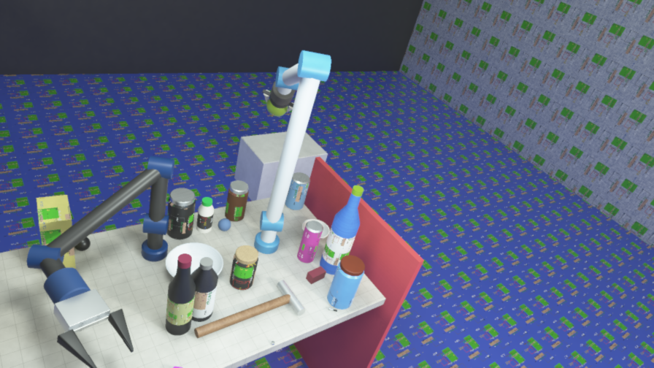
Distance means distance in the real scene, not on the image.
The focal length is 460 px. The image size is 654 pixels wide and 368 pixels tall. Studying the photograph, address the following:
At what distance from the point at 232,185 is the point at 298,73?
0.527 meters

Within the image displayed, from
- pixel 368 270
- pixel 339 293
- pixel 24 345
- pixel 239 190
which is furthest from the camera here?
pixel 368 270

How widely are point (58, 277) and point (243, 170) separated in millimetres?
1853

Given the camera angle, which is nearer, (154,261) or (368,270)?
(154,261)

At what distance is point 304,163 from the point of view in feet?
9.045

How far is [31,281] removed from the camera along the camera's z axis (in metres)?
1.129

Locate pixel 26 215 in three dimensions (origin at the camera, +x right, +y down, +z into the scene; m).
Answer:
(-1.468, 0.152, 2.255)

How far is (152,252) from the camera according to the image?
1252 millimetres

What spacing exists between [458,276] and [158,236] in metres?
1.919

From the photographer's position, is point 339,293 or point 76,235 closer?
point 76,235

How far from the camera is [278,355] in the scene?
77.44 inches

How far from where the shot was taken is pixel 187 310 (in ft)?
3.499

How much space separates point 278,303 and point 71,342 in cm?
50.3

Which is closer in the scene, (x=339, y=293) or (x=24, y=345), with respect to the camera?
(x=24, y=345)

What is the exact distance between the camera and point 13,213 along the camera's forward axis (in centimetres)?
224.2

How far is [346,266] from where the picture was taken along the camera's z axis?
1.224 metres

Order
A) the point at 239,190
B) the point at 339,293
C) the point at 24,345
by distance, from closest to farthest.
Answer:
the point at 24,345 → the point at 339,293 → the point at 239,190

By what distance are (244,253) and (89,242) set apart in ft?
1.376

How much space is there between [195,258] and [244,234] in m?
0.187

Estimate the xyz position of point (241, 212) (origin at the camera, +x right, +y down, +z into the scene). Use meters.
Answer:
(-0.270, 0.089, 1.465)

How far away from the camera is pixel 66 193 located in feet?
8.003

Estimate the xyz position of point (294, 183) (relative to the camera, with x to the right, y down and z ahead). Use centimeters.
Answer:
(-10.9, -0.1, 154.4)

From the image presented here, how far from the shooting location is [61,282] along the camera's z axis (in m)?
0.948
